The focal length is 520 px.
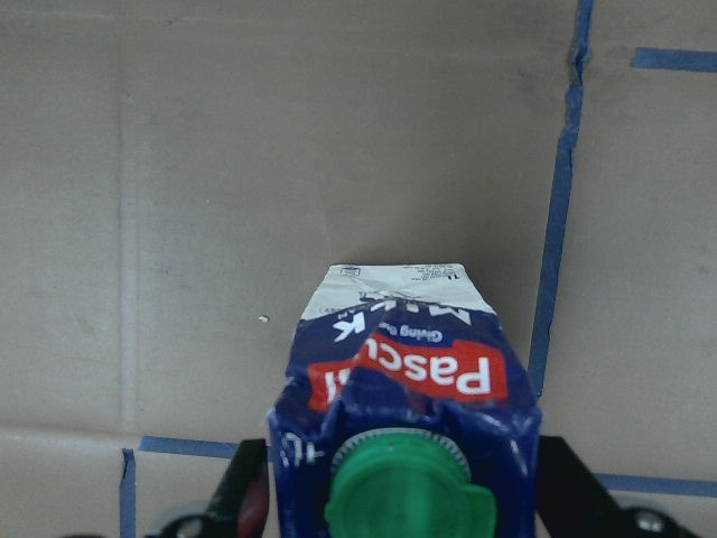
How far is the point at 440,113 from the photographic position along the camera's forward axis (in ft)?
0.91

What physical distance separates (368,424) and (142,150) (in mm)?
233

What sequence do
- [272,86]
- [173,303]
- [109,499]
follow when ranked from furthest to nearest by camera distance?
[109,499] > [173,303] > [272,86]

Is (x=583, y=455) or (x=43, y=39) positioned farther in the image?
(x=583, y=455)

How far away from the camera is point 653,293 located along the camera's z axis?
289mm

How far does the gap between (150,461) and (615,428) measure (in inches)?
11.03

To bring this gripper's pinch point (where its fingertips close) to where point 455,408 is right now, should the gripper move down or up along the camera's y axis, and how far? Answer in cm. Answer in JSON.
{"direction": "up", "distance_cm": 2.6}

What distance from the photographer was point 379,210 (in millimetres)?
288

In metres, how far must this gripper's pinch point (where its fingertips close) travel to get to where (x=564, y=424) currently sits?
0.18

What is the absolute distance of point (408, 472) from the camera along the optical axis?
0.11 meters

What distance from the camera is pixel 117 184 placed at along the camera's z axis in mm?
291

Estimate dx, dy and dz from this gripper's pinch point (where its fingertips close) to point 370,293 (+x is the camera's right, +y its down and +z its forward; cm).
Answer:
(-0.8, -4.8, 6.7)

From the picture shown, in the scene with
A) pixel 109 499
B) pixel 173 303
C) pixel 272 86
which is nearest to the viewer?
pixel 272 86

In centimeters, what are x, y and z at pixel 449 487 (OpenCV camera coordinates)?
(1.9, 4.5, 10.8)

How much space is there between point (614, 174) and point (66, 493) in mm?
378

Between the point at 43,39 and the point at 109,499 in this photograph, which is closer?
the point at 43,39

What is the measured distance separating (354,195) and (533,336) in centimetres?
12.9

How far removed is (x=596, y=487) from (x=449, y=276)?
150 millimetres

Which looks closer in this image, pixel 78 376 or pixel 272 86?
pixel 272 86

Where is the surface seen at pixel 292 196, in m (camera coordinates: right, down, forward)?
(-0.037, -0.041, 0.288)

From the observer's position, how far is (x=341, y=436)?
11.6cm

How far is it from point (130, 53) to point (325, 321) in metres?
0.20

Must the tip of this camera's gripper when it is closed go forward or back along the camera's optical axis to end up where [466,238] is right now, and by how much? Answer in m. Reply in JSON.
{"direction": "forward", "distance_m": 0.128}

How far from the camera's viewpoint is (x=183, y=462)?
31.9cm

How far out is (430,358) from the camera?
0.14 metres

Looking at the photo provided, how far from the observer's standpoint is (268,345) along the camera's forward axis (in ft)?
1.00

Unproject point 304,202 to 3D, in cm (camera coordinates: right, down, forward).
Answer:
(-3.1, -3.8, 28.9)
